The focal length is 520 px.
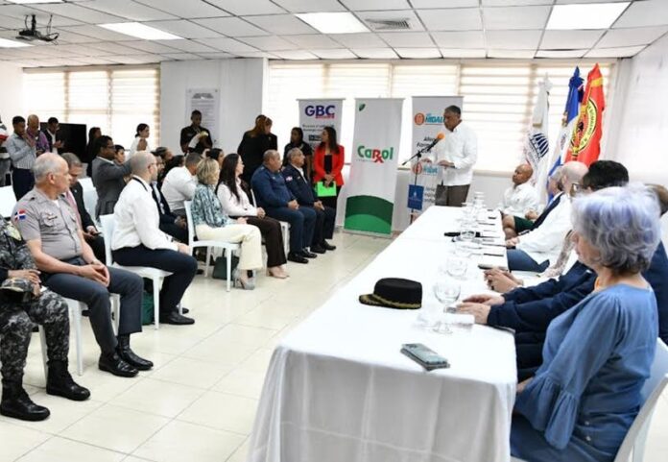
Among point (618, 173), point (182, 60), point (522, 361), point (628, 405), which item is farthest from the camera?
point (182, 60)

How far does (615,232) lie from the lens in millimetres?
1434

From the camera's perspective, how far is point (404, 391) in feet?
5.02

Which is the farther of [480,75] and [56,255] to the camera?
[480,75]

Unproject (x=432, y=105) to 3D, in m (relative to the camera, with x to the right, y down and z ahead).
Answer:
(1.35, -1.72, 7.12)

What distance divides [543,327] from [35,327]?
3.10 meters

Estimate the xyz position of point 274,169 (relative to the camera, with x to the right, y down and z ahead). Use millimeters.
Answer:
(-661, -676, 5734)

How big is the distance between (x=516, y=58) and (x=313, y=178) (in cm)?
323

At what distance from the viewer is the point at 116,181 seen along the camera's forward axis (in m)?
4.50

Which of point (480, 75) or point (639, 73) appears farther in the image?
point (480, 75)

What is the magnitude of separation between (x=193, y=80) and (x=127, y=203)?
20.0ft

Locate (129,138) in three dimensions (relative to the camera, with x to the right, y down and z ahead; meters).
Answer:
(-3.90, -1.75, 9.91)

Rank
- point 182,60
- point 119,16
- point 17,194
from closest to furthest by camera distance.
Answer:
1. point 119,16
2. point 17,194
3. point 182,60

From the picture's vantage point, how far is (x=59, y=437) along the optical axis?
232 centimetres

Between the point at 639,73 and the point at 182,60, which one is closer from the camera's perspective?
the point at 639,73

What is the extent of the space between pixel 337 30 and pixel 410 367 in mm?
5149

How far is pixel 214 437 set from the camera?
240 centimetres

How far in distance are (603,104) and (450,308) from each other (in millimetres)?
5475

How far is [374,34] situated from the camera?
236 inches

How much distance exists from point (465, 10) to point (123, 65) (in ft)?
22.8

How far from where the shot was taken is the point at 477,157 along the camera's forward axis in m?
6.98

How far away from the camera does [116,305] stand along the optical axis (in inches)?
128

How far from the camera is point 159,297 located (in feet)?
12.6
